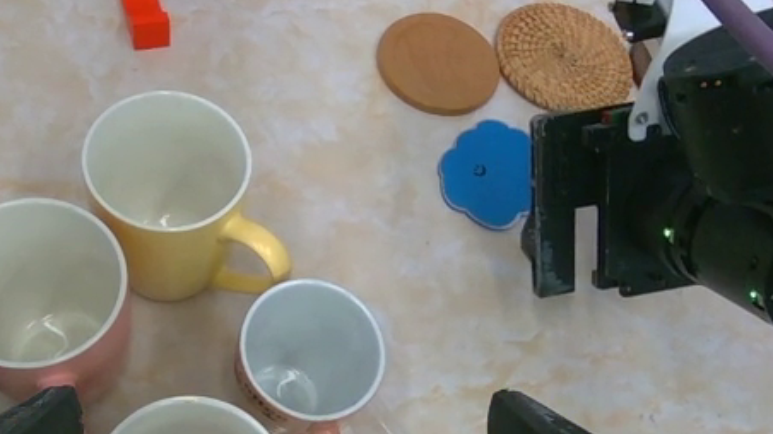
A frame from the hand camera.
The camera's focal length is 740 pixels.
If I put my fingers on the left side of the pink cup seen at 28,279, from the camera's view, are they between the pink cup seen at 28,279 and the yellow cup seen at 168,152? no
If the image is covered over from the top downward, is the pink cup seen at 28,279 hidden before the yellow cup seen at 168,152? no
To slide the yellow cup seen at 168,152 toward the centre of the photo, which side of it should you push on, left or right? left
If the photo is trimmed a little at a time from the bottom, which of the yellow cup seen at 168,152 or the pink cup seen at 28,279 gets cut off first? the pink cup
